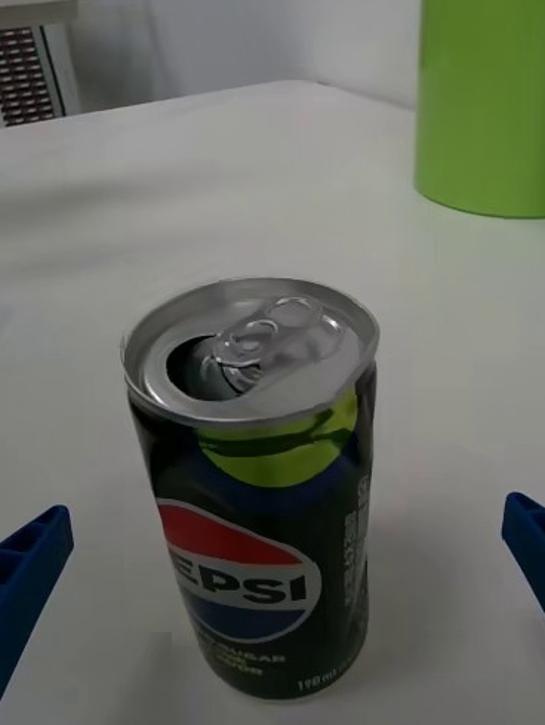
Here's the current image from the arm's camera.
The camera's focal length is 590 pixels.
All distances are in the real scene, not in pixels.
(1) Measure point (246, 292) to point (28, 307), straight line.
Solution: About 260 millimeters, straight-line.
(2) How far is point (28, 307) from where the picture was taken?
Solution: Point (28, 307) sits about 351 millimeters away.
(3) What's the z-distance of point (230, 286) from the camera?
Solution: Close to 135 millimeters.
(4) Which one's further back, point (495, 650) or point (246, 292)?
Solution: Point (495, 650), it's more distant.
